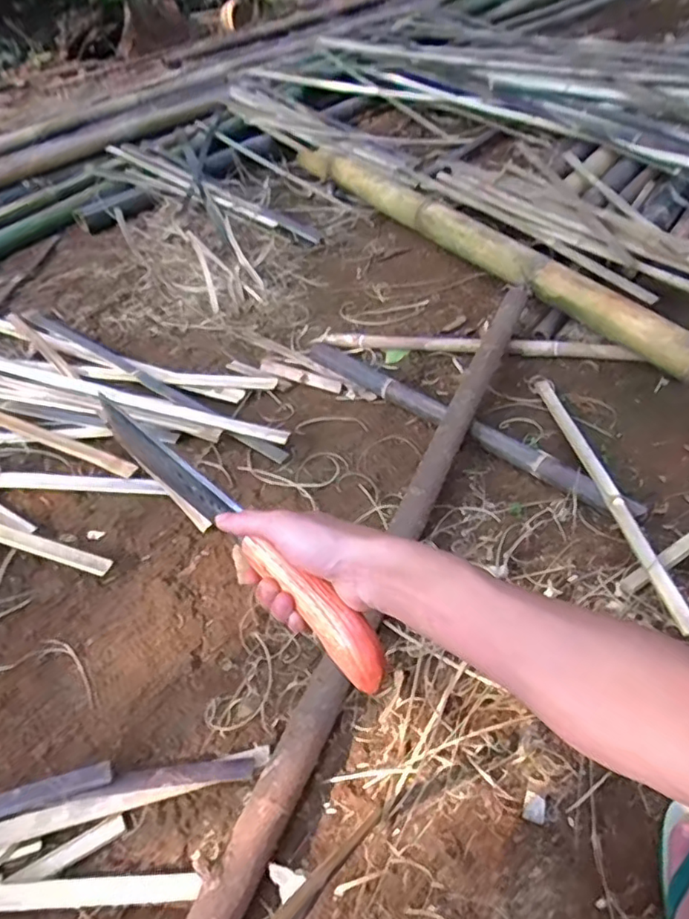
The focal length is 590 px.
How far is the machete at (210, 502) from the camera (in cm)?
49.0
